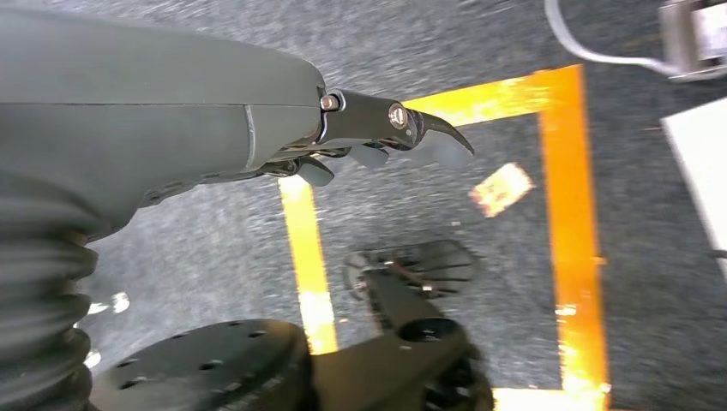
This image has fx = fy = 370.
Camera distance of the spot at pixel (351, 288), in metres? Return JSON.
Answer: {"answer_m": 0.790}
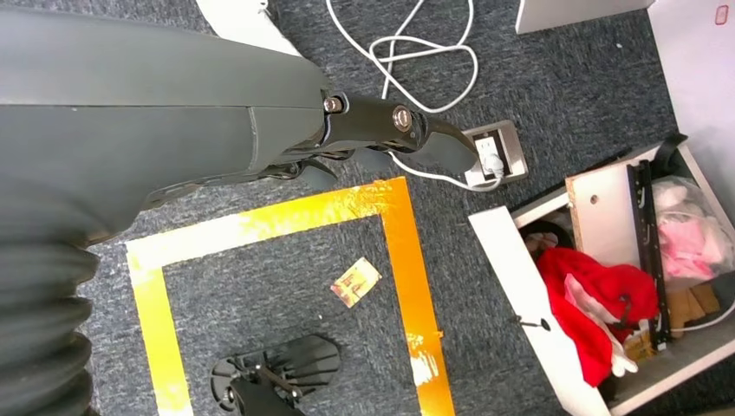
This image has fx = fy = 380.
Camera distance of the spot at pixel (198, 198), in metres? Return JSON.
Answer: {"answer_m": 0.778}
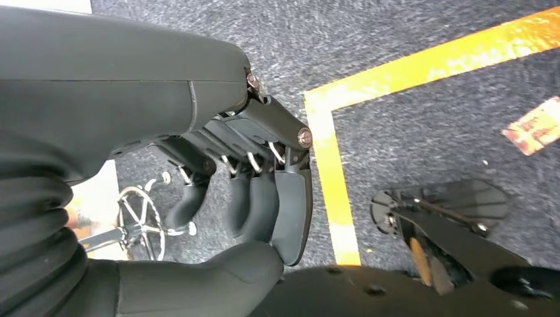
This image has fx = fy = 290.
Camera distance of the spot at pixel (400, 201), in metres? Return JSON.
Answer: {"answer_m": 0.625}
